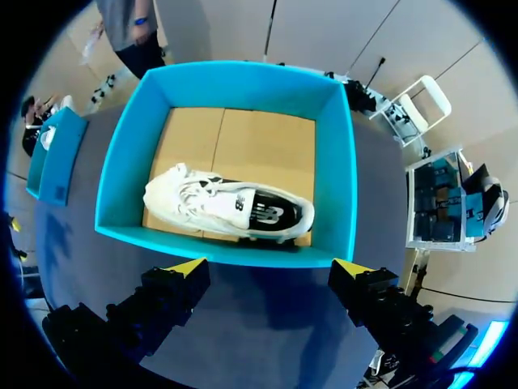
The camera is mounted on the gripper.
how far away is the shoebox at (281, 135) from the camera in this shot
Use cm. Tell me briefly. The shoebox at (281, 135) sits 34.8 cm from the camera.
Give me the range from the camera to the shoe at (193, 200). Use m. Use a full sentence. The shoe at (193, 200) lies at roughly 0.225 m from the camera.
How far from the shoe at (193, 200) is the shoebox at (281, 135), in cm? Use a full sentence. A straight line from the shoebox at (281, 135) to the shoe at (193, 200) would be 22.8 cm long.
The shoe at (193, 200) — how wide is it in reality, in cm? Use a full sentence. A grasp on the shoe at (193, 200) requires a jaw opening of about 7.2 cm.
